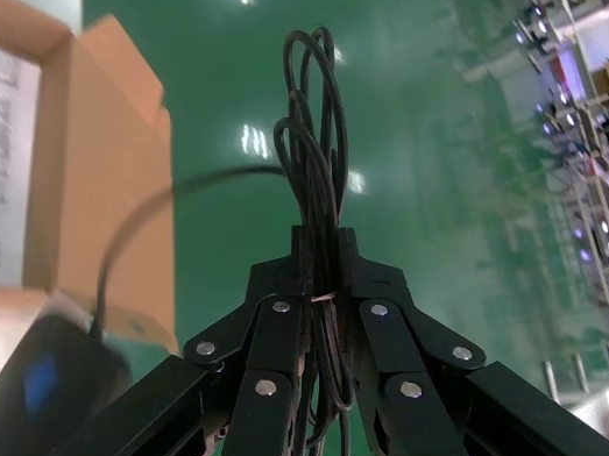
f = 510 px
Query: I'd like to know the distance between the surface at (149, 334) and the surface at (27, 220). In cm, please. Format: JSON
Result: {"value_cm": 12.3}
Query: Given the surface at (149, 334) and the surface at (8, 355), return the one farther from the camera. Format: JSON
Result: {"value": "surface at (149, 334)"}
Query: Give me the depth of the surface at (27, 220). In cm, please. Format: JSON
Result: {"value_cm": 36.6}
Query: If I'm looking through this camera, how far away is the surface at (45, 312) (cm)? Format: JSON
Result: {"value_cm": 34.2}
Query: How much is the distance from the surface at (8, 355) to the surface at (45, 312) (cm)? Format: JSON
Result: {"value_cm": 3.6}
